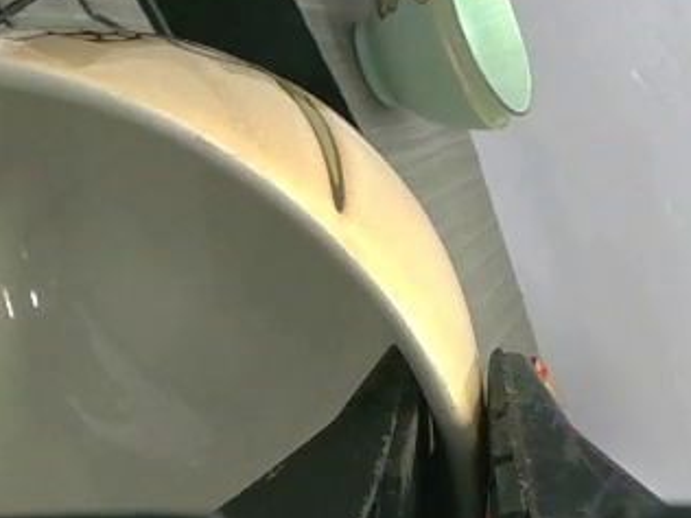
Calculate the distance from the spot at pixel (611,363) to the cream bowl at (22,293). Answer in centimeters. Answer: Just about 62.5 centimetres.
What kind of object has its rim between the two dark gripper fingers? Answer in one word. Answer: Bowl
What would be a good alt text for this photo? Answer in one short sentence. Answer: A robot gripper holds the rim of a large cream bowl, with a smaller green bowl nearby.
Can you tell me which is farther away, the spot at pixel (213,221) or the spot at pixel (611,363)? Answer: The more distant is the spot at pixel (611,363).
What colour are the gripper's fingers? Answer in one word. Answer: Black
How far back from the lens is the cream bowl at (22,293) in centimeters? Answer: The depth is 17.1 centimetres.
